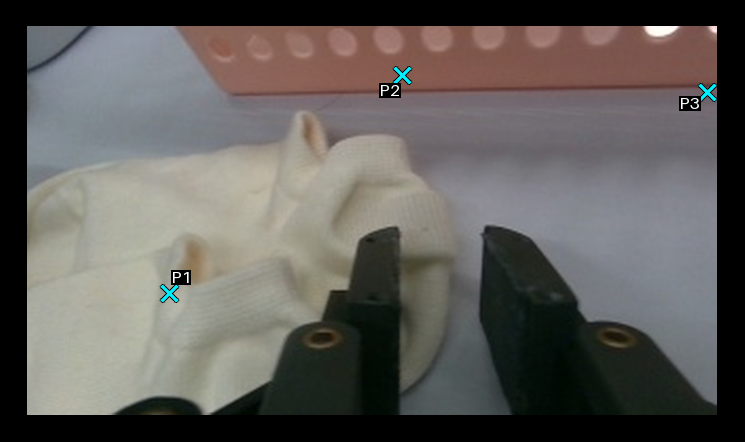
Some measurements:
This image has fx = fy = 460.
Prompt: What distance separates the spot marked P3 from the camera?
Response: 0.13 m

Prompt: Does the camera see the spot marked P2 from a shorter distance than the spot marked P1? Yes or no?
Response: no

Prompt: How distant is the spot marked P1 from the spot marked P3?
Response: 0.15 m

